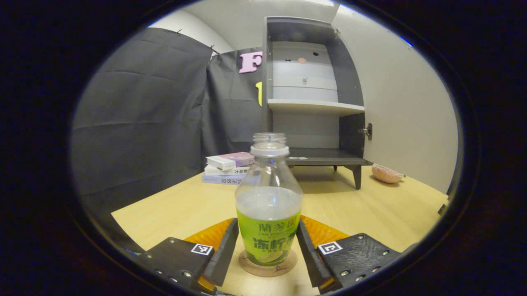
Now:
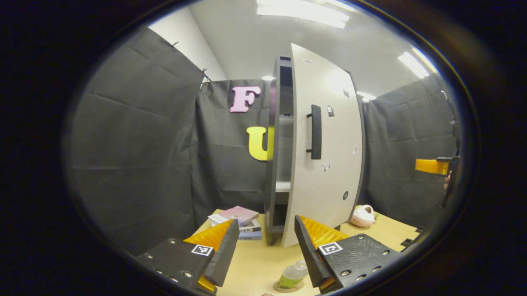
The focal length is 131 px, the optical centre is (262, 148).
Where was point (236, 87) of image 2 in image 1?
[243, 54]
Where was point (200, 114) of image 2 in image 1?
[211, 77]
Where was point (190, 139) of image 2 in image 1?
[202, 99]
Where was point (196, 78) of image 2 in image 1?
[205, 53]
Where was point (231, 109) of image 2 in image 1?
[240, 71]
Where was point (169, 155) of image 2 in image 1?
[180, 112]
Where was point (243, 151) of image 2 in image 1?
[253, 103]
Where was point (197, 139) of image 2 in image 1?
[208, 98]
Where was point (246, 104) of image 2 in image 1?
[254, 65]
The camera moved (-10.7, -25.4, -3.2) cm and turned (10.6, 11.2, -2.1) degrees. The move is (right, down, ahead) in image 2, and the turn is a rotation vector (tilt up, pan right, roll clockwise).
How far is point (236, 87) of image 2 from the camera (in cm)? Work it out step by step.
In image 1: (243, 54)
Lens distortion: too large to triangulate
Depth ≈ 122.5 cm
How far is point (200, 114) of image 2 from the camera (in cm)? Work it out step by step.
In image 1: (211, 77)
Lens distortion: too large to triangulate
Depth ≈ 109.1 cm
